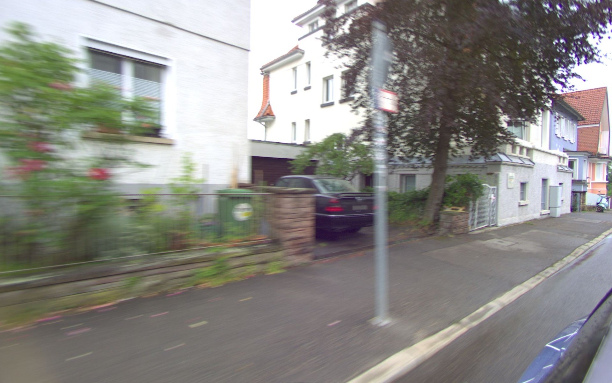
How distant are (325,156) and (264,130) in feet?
33.8

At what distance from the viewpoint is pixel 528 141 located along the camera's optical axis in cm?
1233

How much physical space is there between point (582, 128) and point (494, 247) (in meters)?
36.6

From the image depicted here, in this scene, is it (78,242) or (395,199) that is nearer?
(78,242)

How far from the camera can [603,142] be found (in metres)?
36.2

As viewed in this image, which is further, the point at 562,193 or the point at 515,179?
the point at 562,193

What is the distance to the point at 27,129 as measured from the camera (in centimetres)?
395

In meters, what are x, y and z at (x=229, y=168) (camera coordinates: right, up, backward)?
(-1.73, 0.43, -7.52)

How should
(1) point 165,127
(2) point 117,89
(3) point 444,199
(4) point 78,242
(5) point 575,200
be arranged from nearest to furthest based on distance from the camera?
(2) point 117,89 < (4) point 78,242 < (1) point 165,127 < (3) point 444,199 < (5) point 575,200

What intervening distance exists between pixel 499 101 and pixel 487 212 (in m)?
4.28

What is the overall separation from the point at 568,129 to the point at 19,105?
33.5 metres

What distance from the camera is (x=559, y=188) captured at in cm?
1443

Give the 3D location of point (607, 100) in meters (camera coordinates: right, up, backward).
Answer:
(31.88, 8.76, -33.01)

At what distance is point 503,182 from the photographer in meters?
10.5

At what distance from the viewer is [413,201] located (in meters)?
10.1

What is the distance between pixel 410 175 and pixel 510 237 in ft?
17.9

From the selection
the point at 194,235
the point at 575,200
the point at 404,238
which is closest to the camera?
the point at 194,235

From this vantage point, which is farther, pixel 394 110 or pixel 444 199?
pixel 444 199

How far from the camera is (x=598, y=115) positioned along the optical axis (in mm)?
32436

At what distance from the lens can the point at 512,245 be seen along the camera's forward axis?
742 centimetres

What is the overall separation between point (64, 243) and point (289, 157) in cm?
935

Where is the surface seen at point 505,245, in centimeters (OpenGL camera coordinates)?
(470, -128, -733)

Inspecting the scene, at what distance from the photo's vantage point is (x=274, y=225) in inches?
196
